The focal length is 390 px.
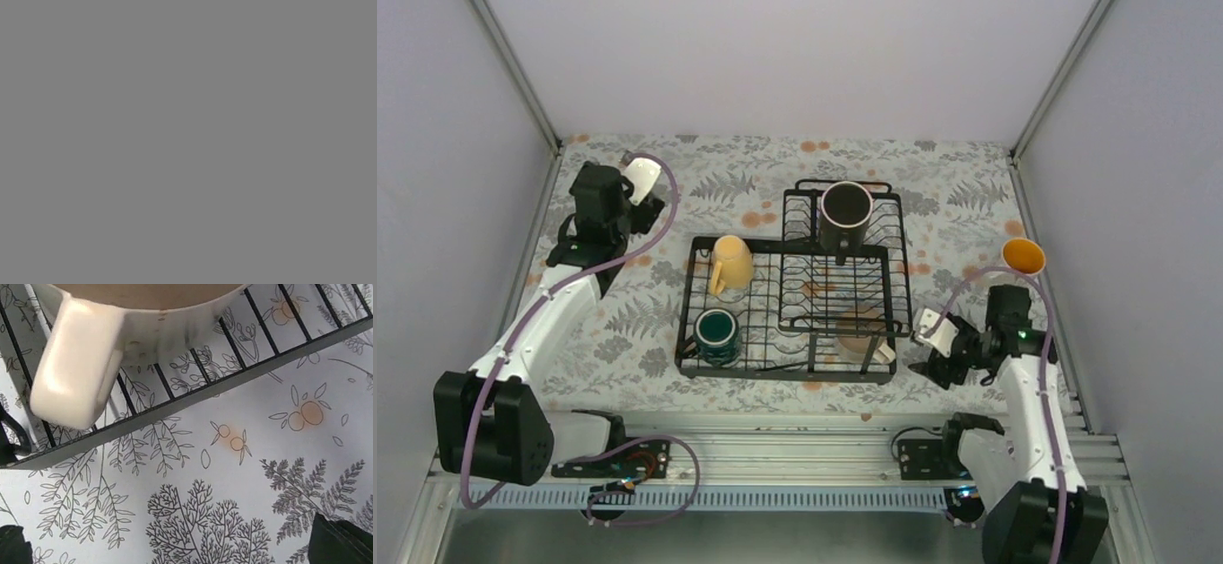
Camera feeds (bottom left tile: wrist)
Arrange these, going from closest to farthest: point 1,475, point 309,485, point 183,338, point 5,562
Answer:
point 5,562
point 183,338
point 1,475
point 309,485

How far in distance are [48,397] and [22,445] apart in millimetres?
79

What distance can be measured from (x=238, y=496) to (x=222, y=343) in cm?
7.6

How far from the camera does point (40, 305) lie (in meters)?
0.18

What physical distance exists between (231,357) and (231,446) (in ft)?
0.15

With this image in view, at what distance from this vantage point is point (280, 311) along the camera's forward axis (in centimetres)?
20.5

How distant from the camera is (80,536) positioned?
0.17 metres

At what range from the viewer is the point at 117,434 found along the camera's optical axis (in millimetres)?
172

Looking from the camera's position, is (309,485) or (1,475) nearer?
(1,475)

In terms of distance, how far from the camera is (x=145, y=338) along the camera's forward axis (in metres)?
0.13

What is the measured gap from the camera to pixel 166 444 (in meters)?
0.18

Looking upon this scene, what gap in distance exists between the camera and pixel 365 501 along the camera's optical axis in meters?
0.20

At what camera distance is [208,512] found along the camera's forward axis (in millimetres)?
184

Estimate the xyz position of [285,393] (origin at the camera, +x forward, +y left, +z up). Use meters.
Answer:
(0.199, -0.050, 0.016)

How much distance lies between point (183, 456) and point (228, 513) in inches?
1.36

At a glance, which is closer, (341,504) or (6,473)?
(6,473)

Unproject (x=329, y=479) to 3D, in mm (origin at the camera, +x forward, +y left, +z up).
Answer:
(196, -71, -27)

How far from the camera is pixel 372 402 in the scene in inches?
8.13

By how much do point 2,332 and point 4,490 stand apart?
74 millimetres

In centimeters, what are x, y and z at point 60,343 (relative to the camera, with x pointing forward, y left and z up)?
(9.8, 3.3, 2.1)

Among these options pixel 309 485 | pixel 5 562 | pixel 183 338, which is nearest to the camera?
pixel 5 562
